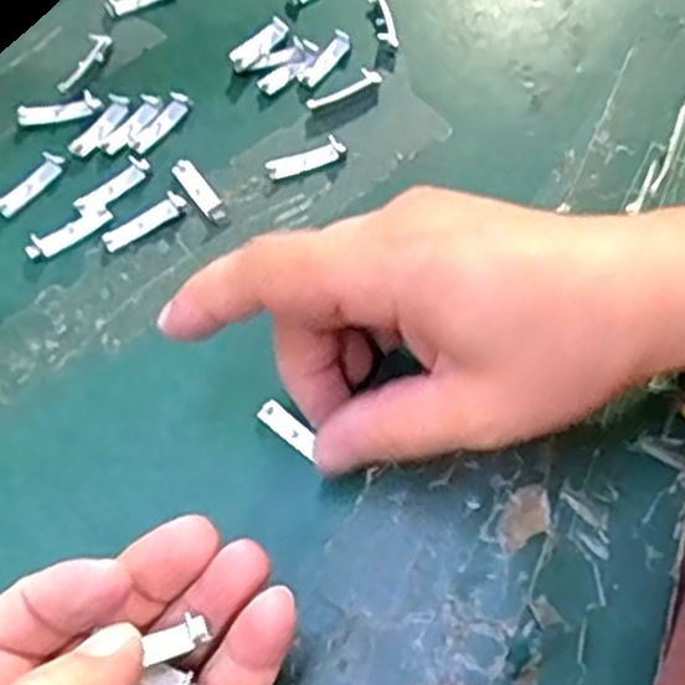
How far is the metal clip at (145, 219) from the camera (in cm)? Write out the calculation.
Endpoints: (105, 250), (184, 198)
True size ≈ 3.3 cm
Apparent size = sqrt((184 - 105)^2 + (250 - 198)^2) = 95 px
Focal length ≈ 900 px
Depth = focal length * true size / apparent size = 900 * 3.3 / 95 = 31.3 cm
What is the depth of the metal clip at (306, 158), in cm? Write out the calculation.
Endpoints: (268, 177), (345, 145)
True size ≈ 3.1 cm
Apparent size = sqrt((345 - 268)^2 + (177 - 145)^2) = 83 px
Depth = focal length * true size / apparent size = 900 * 3.1 / 83 = 33.6 cm
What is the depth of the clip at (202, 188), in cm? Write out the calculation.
Endpoints: (175, 164), (223, 222)
True size ≈ 2.7 cm
Apparent size = sqrt((223 - 175)^2 + (222 - 164)^2) = 75 px
Depth = focal length * true size / apparent size = 900 * 2.7 / 75 = 32.4 cm
